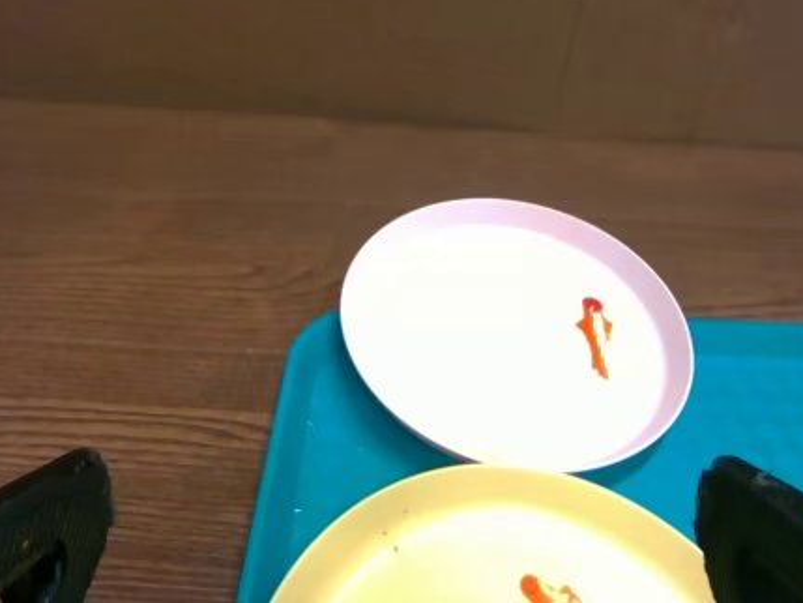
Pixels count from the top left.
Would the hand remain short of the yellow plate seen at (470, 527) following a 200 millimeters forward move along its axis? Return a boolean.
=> False
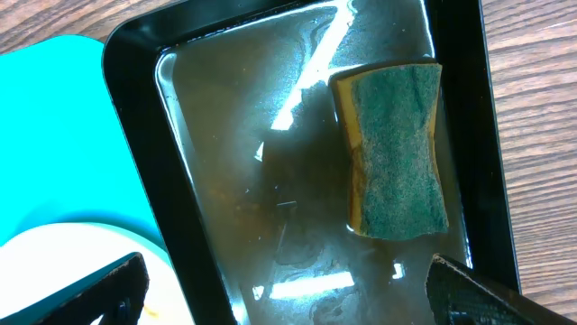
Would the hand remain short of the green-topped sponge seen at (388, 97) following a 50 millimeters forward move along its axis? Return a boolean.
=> True
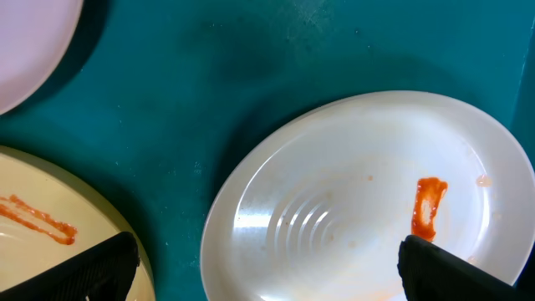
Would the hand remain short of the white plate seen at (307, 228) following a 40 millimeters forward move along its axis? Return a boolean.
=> True
